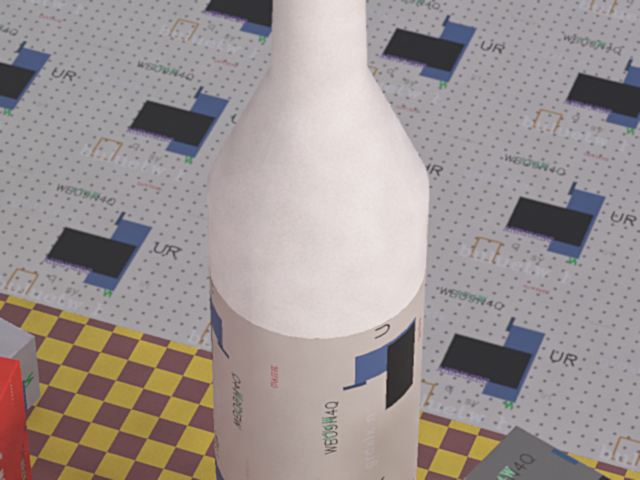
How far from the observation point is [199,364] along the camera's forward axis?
112.7 cm

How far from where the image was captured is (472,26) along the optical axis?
2744 mm

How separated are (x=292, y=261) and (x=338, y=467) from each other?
0.10m

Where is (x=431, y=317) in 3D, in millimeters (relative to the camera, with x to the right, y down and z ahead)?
(100, 70, 2452)

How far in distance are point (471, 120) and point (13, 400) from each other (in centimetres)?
166.7

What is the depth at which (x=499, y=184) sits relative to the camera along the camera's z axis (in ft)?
8.46

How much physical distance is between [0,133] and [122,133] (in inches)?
4.61

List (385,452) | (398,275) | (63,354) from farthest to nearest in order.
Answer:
(63,354) → (385,452) → (398,275)

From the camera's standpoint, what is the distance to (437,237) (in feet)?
8.29

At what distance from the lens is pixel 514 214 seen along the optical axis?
8.362 ft

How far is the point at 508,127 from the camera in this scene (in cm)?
263.6

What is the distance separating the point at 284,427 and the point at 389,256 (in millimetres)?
86

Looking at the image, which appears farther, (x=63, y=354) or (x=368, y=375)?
(x=63, y=354)

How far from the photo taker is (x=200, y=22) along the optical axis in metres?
2.75

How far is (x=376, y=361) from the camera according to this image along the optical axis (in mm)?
947

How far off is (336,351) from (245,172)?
0.07 meters

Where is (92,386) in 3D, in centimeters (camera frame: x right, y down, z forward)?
(-9.3, 6.0, 111.7)

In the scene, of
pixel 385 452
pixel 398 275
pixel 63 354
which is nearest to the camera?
pixel 398 275

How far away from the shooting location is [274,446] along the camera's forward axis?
974 mm

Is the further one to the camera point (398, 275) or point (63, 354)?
point (63, 354)

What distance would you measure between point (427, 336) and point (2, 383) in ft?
4.78

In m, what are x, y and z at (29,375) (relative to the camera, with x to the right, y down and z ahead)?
(-0.117, 0.054, 1.097)
